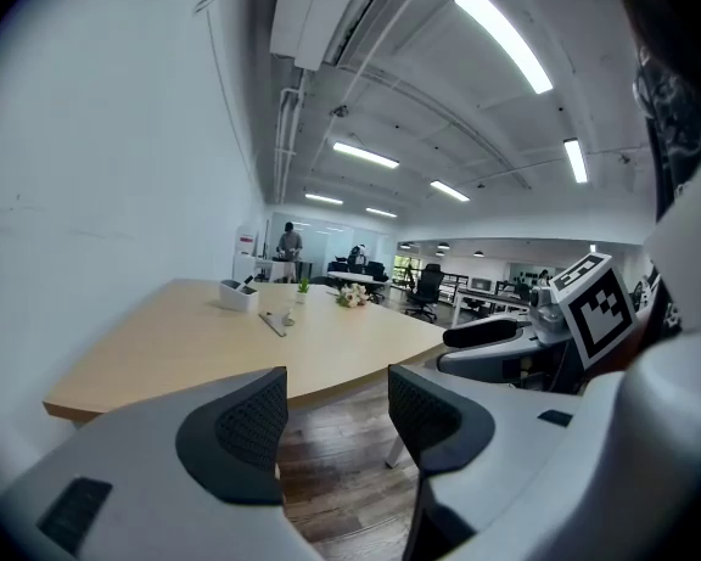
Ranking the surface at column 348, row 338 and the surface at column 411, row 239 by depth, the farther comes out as the surface at column 411, row 239.
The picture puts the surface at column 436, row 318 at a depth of 12 ft.
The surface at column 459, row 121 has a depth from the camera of 7 ft.
